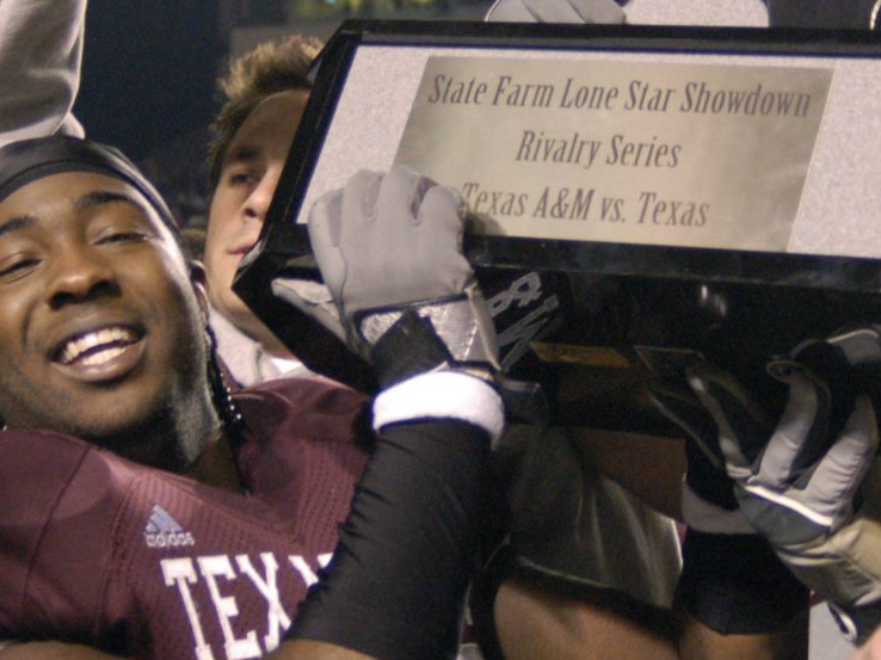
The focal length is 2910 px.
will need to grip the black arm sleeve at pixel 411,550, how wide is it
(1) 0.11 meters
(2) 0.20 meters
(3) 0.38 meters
(1)
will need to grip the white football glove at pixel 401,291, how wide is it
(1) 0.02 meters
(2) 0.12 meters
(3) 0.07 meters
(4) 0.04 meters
(2)
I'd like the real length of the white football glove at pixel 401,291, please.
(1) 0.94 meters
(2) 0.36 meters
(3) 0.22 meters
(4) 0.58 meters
(3)
